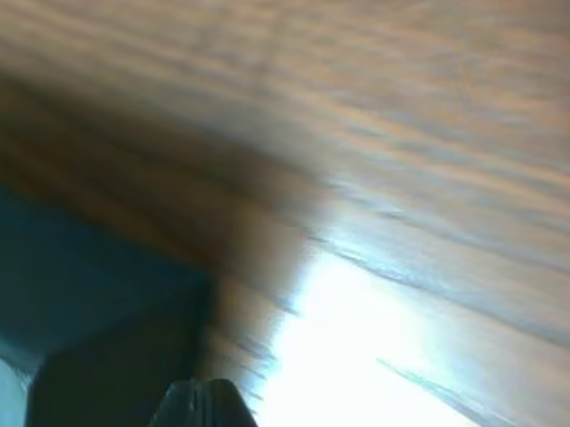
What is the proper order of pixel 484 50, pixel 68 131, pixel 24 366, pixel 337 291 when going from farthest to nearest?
1. pixel 68 131
2. pixel 337 291
3. pixel 484 50
4. pixel 24 366

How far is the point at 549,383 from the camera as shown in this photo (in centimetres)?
17.2

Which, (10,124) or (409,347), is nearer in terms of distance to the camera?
(409,347)

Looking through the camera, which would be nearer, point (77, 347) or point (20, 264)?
point (77, 347)

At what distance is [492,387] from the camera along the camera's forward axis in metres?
0.178

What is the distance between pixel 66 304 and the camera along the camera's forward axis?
16.2cm

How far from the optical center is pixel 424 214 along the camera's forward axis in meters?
0.178

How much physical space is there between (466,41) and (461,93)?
1.3 centimetres

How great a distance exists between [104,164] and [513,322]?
0.139m

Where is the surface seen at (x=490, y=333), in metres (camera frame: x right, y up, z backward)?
(0.054, -0.032, -0.176)

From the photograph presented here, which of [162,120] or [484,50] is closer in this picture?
[484,50]

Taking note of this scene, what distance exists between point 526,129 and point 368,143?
40 millimetres

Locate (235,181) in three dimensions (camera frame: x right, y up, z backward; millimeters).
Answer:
(-16, 10, -199)

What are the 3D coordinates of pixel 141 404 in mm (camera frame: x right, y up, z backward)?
(-43, -58, -185)

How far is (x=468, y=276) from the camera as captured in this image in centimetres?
17.6

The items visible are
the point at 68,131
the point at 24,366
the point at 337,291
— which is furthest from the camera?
the point at 68,131

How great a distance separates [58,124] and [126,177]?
36mm

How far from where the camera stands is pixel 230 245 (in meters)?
0.203

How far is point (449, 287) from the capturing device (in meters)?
0.179

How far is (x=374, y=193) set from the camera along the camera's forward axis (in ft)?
0.600

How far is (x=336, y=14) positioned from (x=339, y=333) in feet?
0.307

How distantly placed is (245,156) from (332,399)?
80 mm

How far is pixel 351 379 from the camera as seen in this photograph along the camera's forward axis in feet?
0.635
